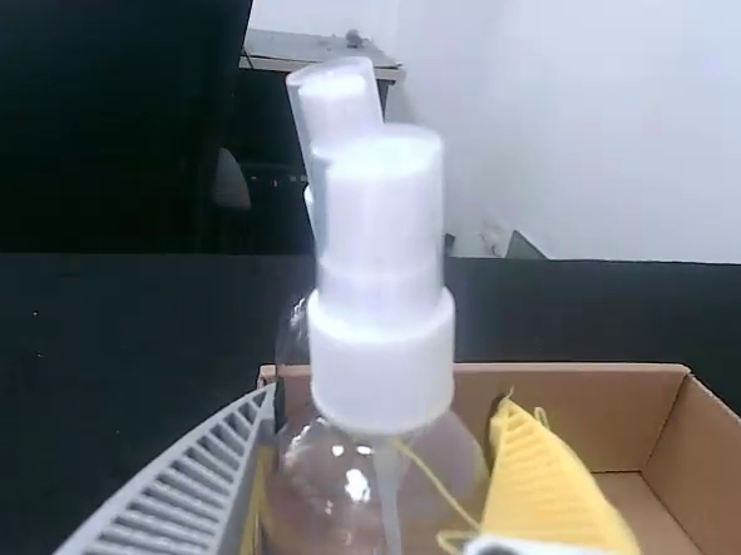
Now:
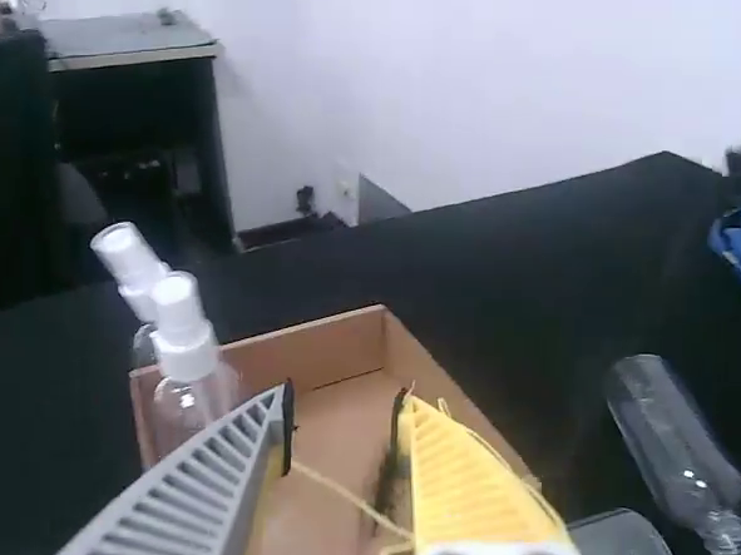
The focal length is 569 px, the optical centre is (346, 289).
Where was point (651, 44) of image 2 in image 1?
out of view
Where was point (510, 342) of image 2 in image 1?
out of view
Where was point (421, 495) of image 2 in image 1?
on the gripper
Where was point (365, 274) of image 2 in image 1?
[579, 324]
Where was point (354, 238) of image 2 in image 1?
[560, 276]
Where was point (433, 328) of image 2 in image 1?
hidden
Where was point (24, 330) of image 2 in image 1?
[133, 279]
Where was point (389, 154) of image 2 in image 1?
[559, 214]
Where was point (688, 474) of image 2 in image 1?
out of view
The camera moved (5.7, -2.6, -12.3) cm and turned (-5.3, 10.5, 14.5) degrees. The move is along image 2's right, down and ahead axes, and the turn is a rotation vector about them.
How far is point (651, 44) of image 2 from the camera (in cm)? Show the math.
Same point in image 1: out of view, so can't triangulate
Estimated depth ≈ 72.0 cm
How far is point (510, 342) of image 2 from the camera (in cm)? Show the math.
Same point in image 1: out of view, so can't triangulate
Estimated depth ≈ 40.8 cm
